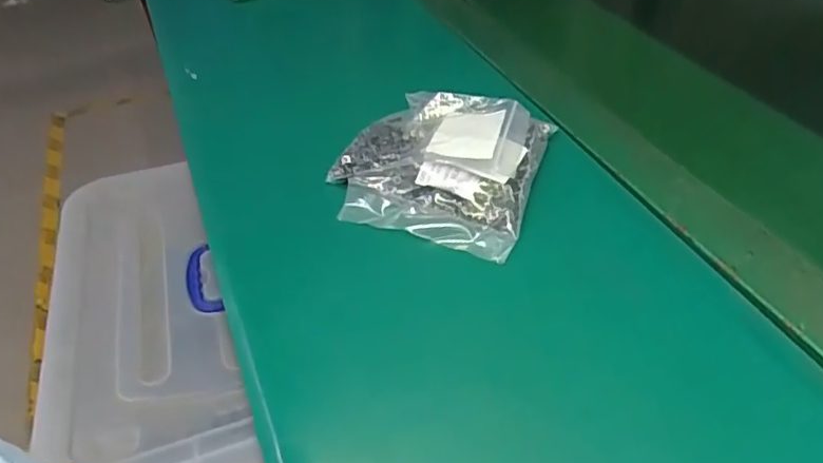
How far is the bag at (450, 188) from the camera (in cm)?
46.7
